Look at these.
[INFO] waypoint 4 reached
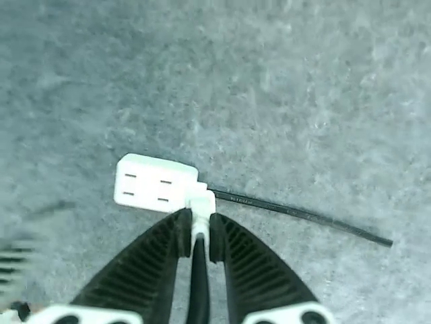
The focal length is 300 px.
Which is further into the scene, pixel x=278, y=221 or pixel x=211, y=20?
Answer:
pixel x=278, y=221
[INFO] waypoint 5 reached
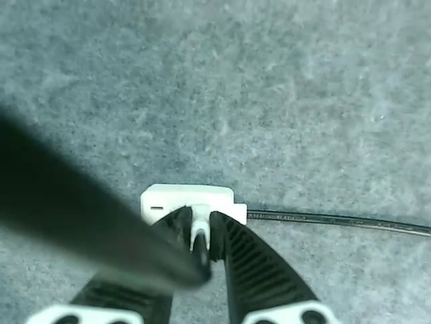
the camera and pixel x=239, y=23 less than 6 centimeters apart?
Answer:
no
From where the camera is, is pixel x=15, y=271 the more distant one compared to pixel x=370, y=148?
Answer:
yes
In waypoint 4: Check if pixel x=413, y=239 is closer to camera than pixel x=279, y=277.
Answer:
no
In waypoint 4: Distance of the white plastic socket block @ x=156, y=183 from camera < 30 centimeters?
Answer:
yes
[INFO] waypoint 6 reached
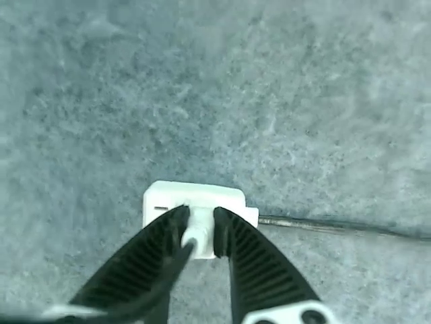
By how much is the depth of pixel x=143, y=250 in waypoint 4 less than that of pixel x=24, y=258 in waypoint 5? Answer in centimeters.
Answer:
9.0 centimeters
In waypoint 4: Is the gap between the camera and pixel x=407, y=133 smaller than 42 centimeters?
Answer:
yes
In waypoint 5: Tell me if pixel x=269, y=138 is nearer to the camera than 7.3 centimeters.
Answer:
no
